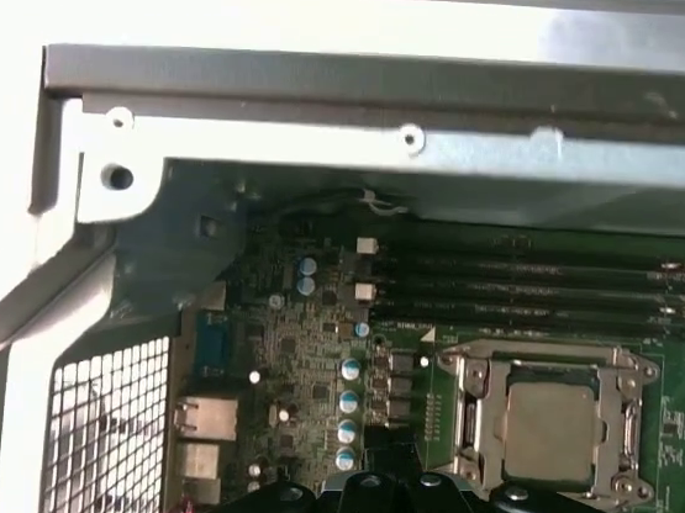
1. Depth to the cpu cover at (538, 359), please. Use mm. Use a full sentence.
Looking through the camera, the cpu cover at (538, 359) is about 223 millimeters away.
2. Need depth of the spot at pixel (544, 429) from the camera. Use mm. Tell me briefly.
The depth of the spot at pixel (544, 429) is 216 millimeters.
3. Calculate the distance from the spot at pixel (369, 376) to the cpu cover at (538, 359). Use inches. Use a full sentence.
The 3D distance between the spot at pixel (369, 376) and the cpu cover at (538, 359) comes to 3.1 inches.
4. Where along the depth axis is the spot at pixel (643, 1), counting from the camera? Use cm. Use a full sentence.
The distance from the camera to the spot at pixel (643, 1) is 25.2 centimeters.
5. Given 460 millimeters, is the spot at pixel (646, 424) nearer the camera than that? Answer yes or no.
Yes
